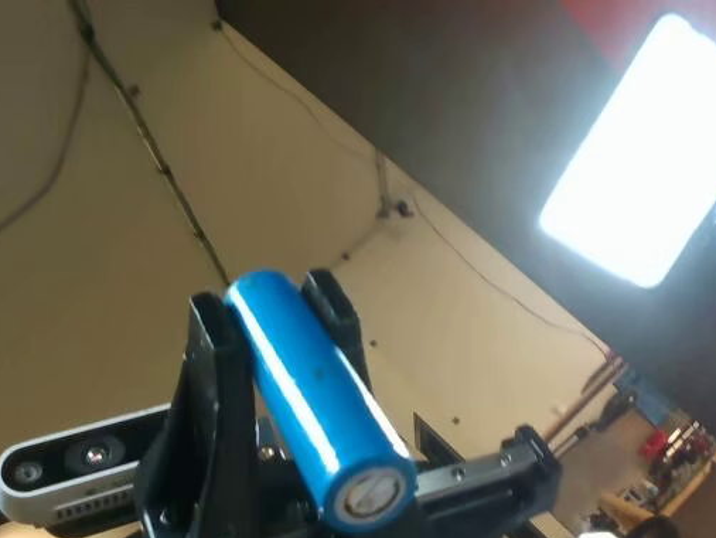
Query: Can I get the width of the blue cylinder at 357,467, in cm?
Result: 1.8 centimeters
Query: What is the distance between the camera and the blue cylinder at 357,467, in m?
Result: 0.144 meters
